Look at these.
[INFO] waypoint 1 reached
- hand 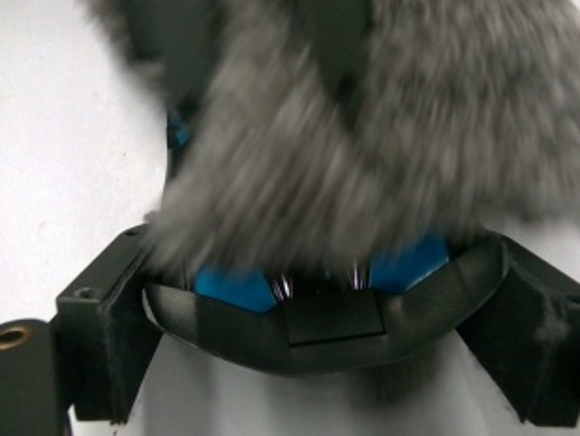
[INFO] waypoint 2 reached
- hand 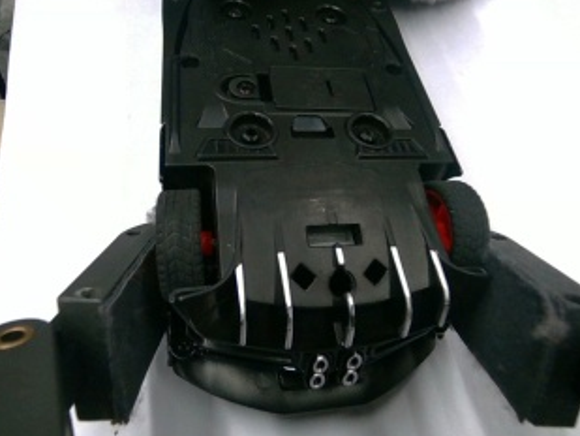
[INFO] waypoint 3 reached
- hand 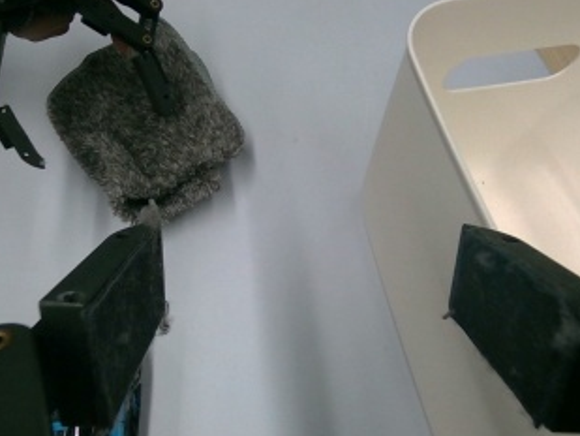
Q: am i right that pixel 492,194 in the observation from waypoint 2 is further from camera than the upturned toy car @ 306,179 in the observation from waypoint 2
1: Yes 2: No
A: 1: Yes
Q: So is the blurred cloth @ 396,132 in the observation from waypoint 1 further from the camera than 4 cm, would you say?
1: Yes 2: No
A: 1: Yes
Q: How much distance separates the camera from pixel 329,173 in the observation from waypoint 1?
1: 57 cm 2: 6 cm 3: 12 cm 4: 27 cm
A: 2: 6 cm
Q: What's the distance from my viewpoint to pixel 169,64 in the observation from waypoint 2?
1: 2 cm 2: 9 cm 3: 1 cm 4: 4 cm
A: 2: 9 cm
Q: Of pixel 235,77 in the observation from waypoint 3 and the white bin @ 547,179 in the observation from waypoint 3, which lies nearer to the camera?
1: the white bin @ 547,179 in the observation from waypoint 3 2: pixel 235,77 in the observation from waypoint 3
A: 1: the white bin @ 547,179 in the observation from waypoint 3
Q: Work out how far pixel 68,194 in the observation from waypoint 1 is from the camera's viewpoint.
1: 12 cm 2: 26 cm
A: 1: 12 cm
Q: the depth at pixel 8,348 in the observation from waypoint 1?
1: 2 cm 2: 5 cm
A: 2: 5 cm
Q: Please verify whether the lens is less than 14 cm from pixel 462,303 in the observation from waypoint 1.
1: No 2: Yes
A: 2: Yes
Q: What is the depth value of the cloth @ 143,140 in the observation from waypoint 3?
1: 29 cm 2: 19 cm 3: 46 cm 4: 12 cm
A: 1: 29 cm
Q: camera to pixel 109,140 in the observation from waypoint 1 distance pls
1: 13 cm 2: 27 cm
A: 1: 13 cm
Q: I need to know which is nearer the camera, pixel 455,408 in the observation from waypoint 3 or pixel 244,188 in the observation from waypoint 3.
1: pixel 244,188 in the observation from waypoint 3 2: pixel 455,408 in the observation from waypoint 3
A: 2: pixel 455,408 in the observation from waypoint 3
